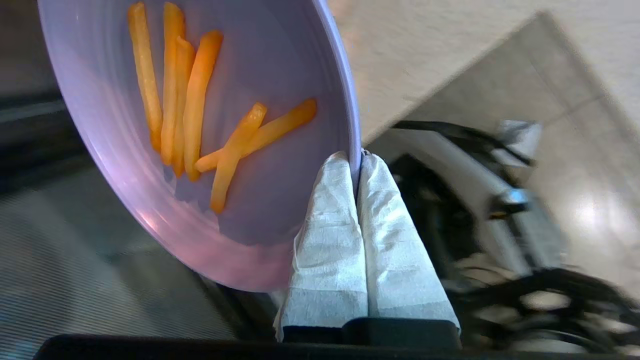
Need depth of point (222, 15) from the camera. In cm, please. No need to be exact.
15 centimetres

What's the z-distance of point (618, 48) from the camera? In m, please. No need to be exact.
0.20 metres

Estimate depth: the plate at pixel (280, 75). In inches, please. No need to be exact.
6 inches

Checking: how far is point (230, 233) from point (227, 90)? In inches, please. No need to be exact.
3 inches

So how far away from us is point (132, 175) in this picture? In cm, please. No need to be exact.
21 centimetres

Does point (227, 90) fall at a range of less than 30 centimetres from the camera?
yes

